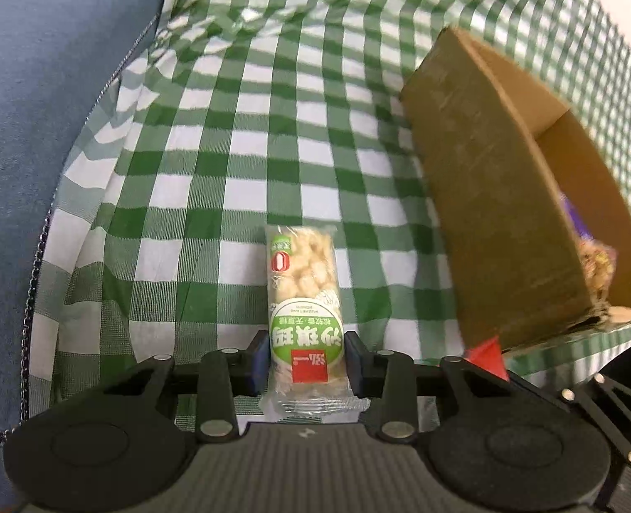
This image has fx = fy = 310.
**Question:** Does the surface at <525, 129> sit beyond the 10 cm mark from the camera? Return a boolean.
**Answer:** true

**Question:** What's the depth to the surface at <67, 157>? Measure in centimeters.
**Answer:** 14.8

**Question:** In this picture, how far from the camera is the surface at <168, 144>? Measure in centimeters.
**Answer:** 23.2

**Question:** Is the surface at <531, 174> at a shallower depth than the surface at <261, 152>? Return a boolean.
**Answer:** true

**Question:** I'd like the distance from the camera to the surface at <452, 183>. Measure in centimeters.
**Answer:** 26.6

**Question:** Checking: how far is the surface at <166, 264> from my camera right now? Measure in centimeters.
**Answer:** 19.2

